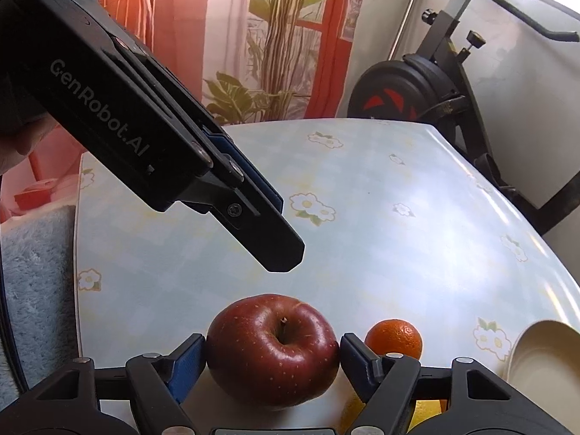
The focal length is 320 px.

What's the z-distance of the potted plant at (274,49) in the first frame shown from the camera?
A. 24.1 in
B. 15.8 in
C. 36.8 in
A. 24.1 in
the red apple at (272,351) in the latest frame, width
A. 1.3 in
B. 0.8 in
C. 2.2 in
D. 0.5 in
C. 2.2 in
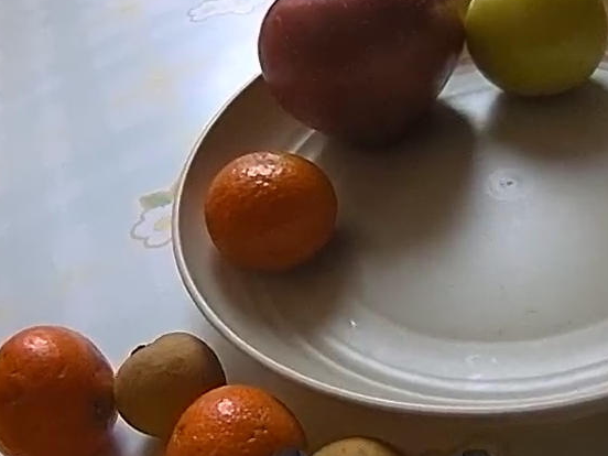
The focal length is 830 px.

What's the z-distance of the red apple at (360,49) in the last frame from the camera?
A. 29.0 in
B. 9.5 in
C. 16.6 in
B. 9.5 in
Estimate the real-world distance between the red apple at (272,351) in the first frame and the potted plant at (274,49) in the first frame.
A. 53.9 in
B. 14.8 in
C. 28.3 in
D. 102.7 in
C. 28.3 in
